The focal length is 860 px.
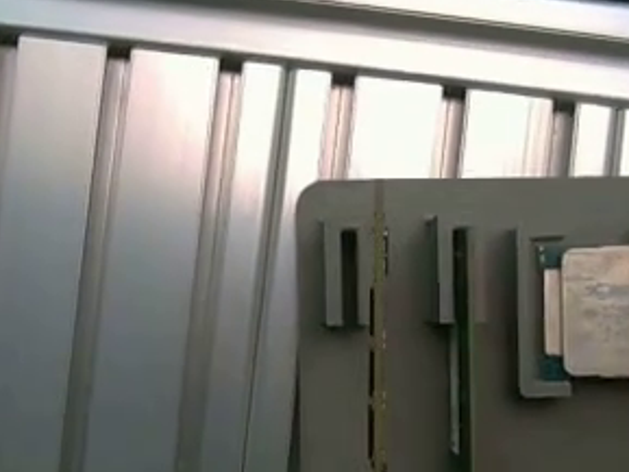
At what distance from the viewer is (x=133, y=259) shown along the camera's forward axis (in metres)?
0.30

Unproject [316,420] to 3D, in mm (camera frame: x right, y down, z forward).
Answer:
(1, 63, 287)

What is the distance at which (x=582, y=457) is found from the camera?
0.940 ft

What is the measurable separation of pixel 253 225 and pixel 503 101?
0.10 m

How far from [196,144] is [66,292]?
0.07 meters

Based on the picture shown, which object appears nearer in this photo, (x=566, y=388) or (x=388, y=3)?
(x=566, y=388)

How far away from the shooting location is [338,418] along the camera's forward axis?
0.942 feet

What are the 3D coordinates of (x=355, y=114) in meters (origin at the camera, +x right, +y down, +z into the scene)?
(0.015, -0.043, 0.306)

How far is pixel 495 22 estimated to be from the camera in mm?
307

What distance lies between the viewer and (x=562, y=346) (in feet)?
0.91

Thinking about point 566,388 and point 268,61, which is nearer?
point 566,388

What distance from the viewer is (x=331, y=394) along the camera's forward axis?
0.29 meters

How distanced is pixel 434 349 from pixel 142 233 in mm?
108

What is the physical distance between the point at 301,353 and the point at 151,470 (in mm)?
67

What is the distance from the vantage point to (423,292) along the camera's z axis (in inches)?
11.44

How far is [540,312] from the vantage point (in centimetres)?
28.0
